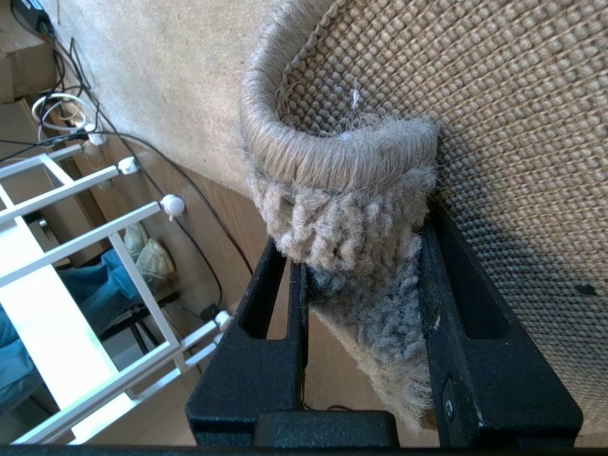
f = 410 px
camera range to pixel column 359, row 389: 77.2 centimeters
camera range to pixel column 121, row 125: 106.0 centimeters
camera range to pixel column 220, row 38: 45.3 centimeters
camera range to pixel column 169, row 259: 143.3 centimeters
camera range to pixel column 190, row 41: 50.8 centimeters
